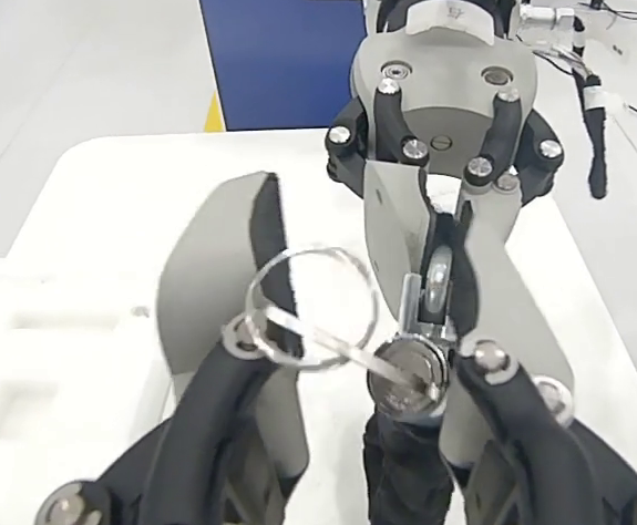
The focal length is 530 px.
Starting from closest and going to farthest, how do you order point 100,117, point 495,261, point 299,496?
point 495,261 < point 299,496 < point 100,117

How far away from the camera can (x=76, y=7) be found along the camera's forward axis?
240.5 cm

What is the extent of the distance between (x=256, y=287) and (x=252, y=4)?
0.659 m

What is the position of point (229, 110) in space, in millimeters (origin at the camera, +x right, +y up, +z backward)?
(-129, 223, -778)

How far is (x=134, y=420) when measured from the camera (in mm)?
409

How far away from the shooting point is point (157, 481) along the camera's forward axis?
7.3cm

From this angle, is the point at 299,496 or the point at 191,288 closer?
the point at 191,288

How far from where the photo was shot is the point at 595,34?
2.122 metres

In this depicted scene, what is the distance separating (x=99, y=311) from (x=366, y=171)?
14.71 inches

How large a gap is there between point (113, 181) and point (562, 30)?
54.1 centimetres

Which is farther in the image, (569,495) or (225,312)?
(225,312)

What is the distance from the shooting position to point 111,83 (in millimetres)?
1947

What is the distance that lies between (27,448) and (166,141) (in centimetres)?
41.2

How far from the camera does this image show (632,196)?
1453mm

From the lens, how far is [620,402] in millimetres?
422

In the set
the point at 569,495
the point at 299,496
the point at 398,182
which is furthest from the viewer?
the point at 299,496

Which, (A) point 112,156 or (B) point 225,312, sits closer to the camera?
(B) point 225,312

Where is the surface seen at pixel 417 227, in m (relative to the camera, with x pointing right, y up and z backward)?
(0.029, 0.010, -0.155)

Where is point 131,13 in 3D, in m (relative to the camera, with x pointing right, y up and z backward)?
(-0.825, 1.092, -2.325)

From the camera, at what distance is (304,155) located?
663mm

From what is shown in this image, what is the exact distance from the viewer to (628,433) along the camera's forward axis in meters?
0.404

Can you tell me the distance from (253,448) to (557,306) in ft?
1.547

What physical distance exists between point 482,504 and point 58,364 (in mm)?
437
